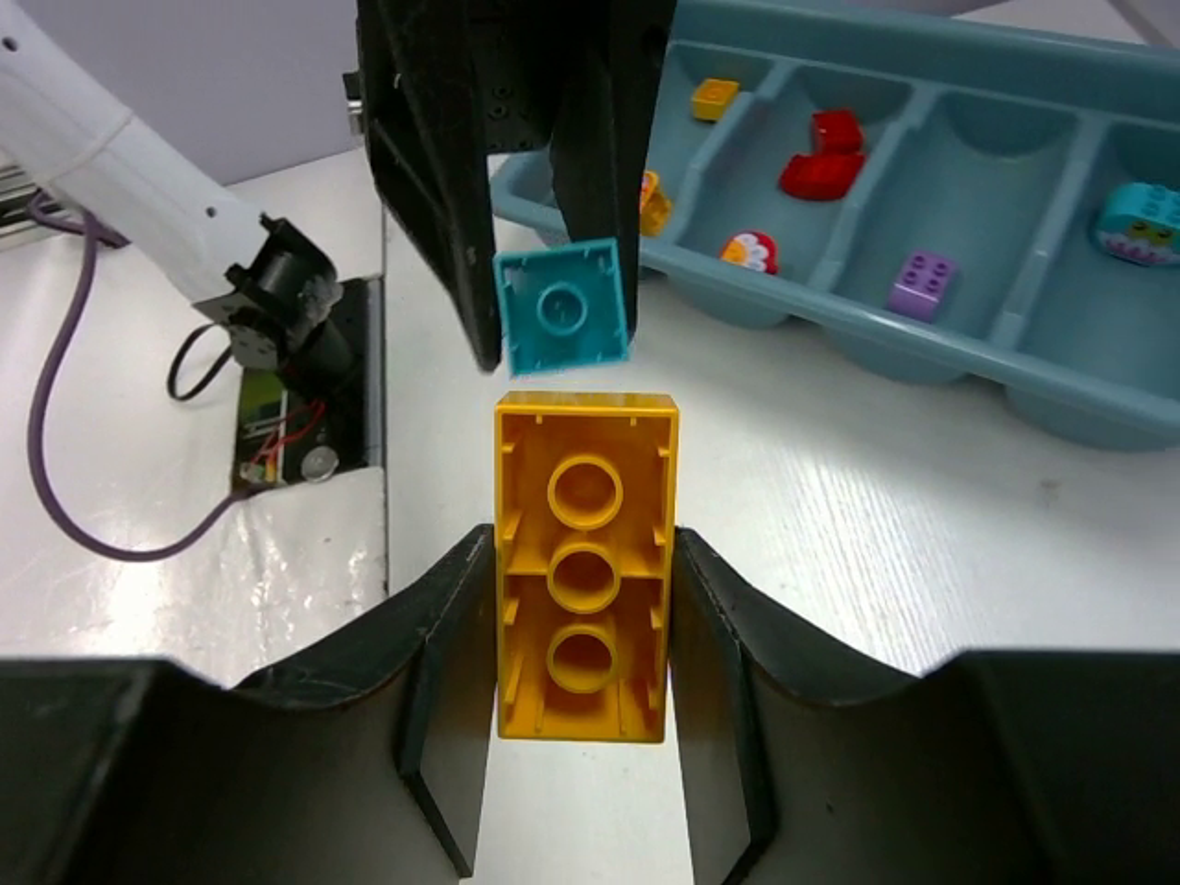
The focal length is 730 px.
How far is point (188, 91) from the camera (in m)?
0.674
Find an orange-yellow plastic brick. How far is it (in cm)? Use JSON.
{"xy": [714, 93], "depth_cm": 65.3}
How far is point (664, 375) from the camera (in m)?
0.549
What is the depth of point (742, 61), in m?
0.640
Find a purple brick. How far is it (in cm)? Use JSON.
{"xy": [924, 281], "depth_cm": 51.1}
